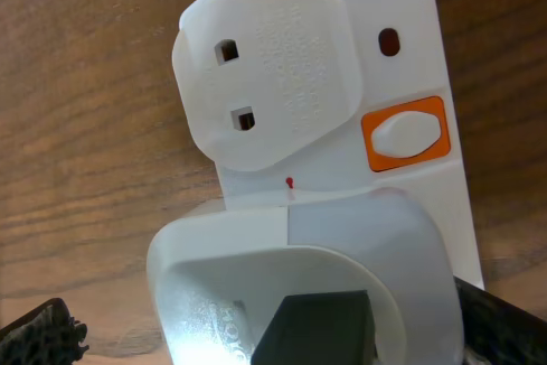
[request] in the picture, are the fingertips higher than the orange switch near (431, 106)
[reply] no
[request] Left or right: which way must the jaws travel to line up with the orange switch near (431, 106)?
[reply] right
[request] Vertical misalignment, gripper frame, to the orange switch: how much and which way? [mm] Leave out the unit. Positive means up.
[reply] 51
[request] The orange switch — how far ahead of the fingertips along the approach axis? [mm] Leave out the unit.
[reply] 21
